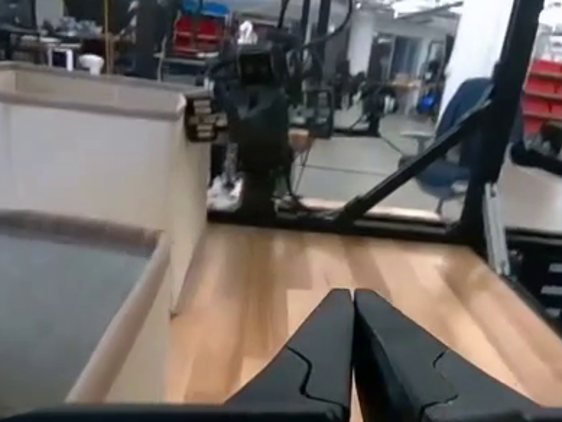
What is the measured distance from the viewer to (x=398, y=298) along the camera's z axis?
570 millimetres

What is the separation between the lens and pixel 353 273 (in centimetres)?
62.2

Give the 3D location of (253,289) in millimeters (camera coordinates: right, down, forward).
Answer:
(-32, 94, 556)

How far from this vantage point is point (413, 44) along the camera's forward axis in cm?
455.8

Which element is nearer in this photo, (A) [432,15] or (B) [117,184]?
(B) [117,184]

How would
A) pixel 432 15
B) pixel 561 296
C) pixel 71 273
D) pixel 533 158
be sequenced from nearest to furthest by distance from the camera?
pixel 71 273
pixel 561 296
pixel 533 158
pixel 432 15

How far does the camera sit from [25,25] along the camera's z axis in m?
4.53

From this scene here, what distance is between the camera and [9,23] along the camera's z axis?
14.817ft

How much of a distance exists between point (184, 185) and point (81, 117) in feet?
0.39

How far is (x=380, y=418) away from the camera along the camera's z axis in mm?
77

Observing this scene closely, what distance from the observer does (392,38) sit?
14.951 ft

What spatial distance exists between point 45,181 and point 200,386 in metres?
0.23

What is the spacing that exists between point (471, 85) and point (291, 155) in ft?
8.85

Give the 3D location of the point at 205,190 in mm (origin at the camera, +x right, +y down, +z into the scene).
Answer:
(-105, -29, 671)

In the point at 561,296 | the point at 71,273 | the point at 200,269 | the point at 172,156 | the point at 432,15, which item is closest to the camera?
the point at 71,273

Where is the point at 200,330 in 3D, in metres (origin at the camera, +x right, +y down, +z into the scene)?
(-0.080, 0.119, 0.466)

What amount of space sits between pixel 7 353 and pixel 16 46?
524.7cm

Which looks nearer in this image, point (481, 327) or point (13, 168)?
point (13, 168)

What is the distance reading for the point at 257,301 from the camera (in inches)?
20.89

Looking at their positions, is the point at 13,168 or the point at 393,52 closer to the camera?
the point at 13,168

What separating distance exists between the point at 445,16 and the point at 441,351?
500.0 centimetres

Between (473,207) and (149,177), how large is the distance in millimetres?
534

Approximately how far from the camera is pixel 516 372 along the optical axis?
17.49 inches
